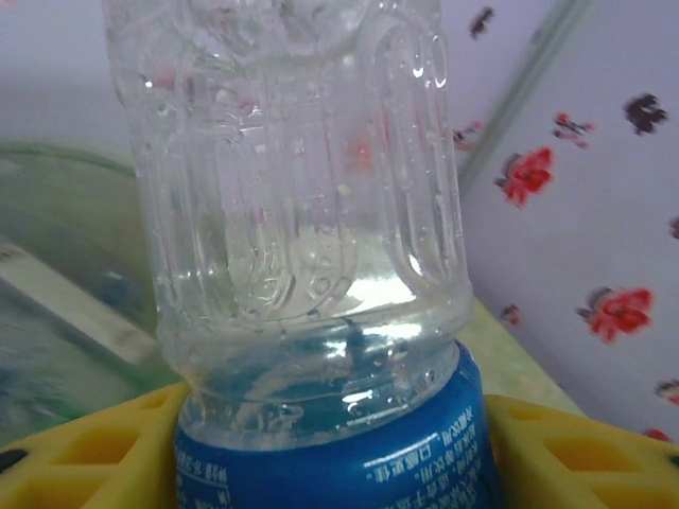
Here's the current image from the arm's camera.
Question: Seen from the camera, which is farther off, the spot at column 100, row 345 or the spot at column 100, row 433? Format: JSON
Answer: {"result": "spot at column 100, row 345"}

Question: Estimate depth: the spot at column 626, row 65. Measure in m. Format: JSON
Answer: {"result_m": 0.607}

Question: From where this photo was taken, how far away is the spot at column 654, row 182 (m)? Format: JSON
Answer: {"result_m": 0.611}

